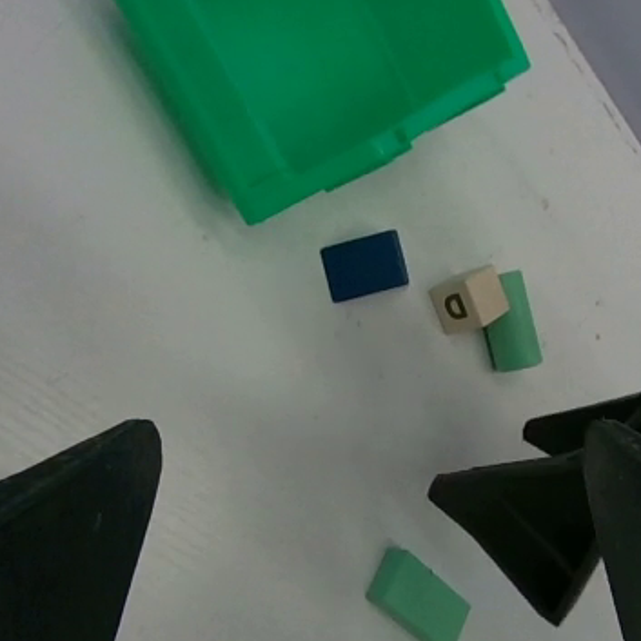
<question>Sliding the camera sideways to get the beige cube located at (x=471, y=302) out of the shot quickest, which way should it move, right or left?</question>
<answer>left</answer>
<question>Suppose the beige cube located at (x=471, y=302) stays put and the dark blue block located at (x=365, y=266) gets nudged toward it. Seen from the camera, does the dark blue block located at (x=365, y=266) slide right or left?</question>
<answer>right</answer>
